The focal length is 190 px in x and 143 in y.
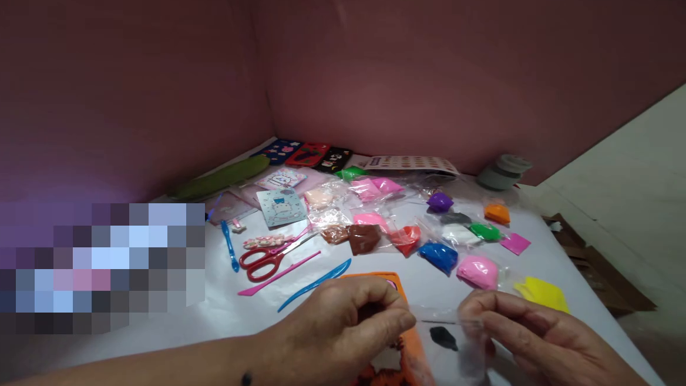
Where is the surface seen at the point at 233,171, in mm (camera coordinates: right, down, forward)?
(-208, -55, 375)

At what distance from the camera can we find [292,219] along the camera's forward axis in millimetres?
311

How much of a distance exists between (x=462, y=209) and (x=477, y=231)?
0.068 meters

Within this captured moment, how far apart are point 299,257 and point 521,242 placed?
385 mm

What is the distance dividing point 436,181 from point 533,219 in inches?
8.74

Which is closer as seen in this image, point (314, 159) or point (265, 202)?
point (265, 202)

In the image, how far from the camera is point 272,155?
1.554 feet

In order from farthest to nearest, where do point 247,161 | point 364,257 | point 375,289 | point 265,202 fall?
point 247,161, point 265,202, point 364,257, point 375,289

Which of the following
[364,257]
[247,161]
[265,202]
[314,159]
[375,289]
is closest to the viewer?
[375,289]

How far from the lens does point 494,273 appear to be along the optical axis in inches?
9.17

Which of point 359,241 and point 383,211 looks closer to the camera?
point 359,241

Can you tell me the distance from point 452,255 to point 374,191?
0.190m

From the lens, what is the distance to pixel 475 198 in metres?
0.408

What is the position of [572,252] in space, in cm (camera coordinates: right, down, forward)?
(154.6, 53.0, 114.5)

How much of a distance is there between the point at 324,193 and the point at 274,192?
0.286 ft

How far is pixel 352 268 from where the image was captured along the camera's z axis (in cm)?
25.3

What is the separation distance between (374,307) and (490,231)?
28.6 centimetres

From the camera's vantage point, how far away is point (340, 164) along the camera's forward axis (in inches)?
18.54

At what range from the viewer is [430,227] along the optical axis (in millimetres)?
306

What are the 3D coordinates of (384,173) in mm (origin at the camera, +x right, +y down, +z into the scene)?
(98, -62, 428)

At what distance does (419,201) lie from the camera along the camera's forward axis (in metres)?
0.384

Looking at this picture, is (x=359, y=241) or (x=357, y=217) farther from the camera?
(x=357, y=217)

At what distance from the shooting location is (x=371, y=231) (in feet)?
0.923
